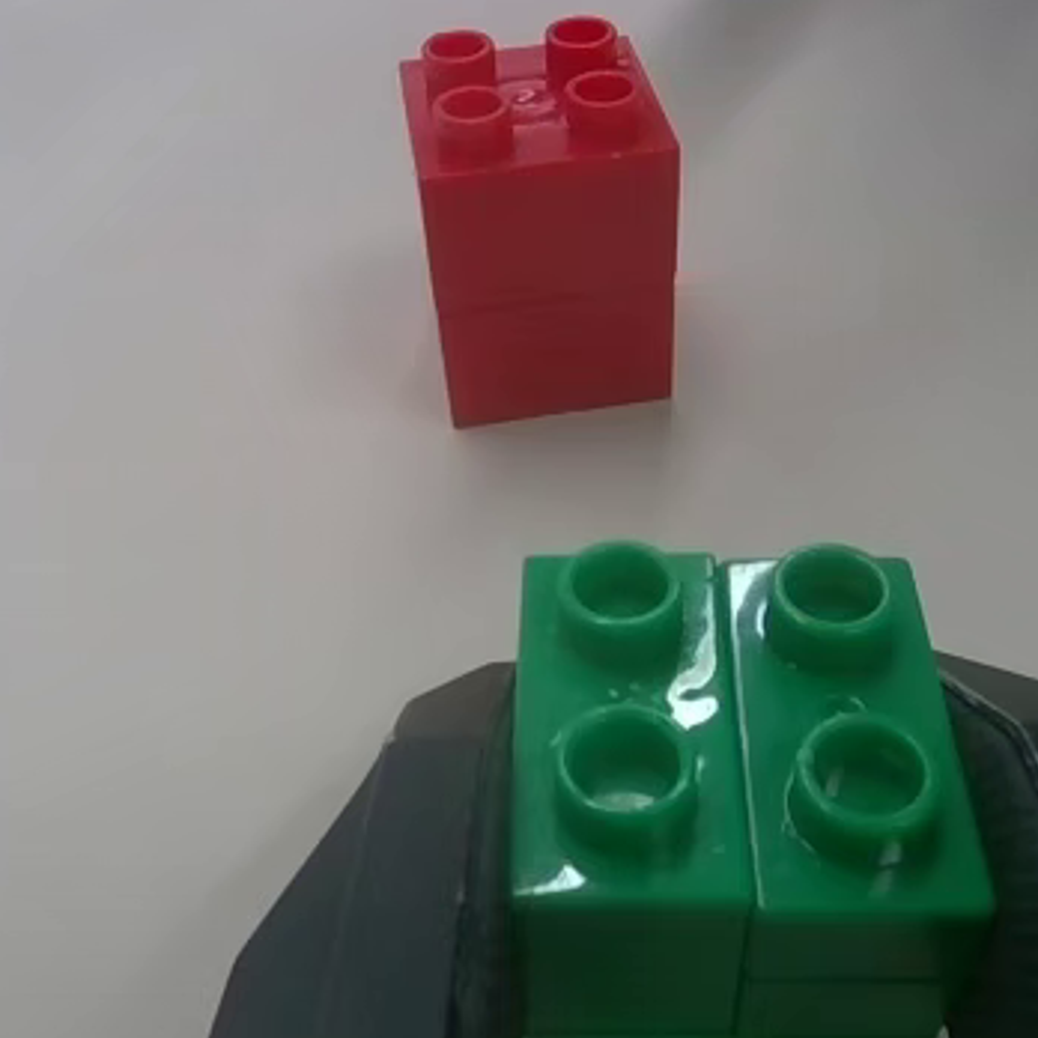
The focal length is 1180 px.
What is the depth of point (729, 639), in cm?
8.8
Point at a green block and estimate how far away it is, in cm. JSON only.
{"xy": [726, 785], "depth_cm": 7.9}
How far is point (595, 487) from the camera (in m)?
0.16
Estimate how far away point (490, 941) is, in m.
0.07
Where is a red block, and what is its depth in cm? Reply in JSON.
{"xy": [544, 216], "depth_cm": 14.8}
